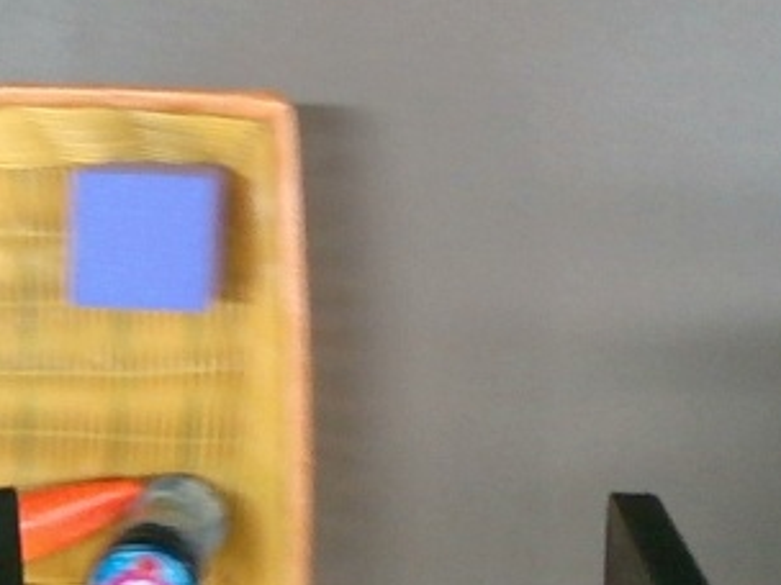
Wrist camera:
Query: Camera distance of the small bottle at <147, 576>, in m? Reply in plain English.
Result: The camera sees the small bottle at <147, 576> at a depth of 0.420 metres.
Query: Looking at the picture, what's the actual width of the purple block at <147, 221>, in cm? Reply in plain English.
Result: Edge to edge, the purple block at <147, 221> spans 6.6 centimetres.
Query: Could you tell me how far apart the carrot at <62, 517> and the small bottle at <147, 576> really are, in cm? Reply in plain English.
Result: The actual distance between the carrot at <62, 517> and the small bottle at <147, 576> is close to 8.2 centimetres.
